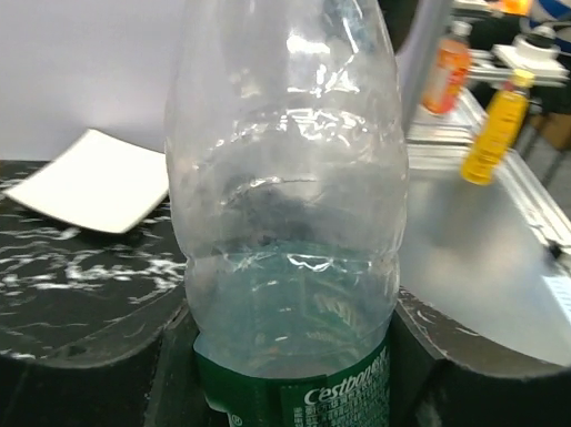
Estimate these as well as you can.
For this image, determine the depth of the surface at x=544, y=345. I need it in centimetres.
approx. 58.4 centimetres
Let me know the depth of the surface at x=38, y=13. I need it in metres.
approx. 0.681 metres
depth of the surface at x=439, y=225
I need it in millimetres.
approx. 749 millimetres
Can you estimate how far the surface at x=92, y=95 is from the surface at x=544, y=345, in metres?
approx. 0.829 metres
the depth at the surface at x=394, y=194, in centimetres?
approx. 9.7 centimetres
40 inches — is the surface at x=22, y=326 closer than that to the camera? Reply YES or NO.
YES
